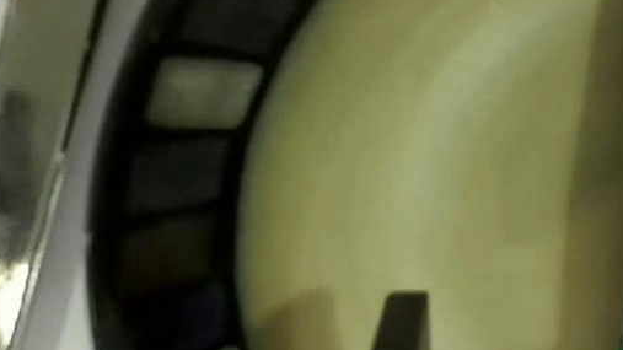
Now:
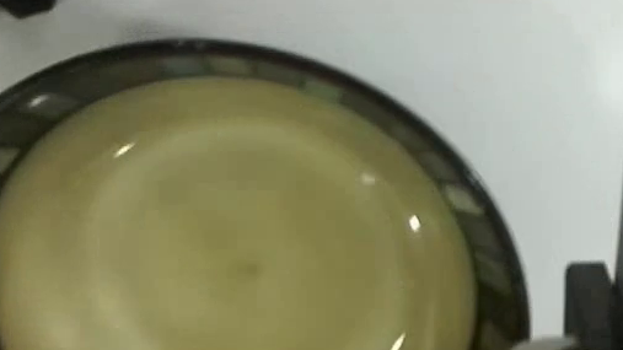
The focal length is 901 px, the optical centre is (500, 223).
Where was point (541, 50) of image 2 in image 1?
out of view
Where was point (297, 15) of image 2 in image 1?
out of view
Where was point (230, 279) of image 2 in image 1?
out of view
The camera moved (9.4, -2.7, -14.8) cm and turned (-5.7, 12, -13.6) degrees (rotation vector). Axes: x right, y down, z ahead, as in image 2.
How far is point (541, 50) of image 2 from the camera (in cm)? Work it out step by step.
Match in image 1: out of view, so can't triangulate
Depth by eye ≈ 31.6 cm
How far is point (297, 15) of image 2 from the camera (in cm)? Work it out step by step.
Match in image 1: out of view, so can't triangulate
Depth by eye ≈ 30.5 cm
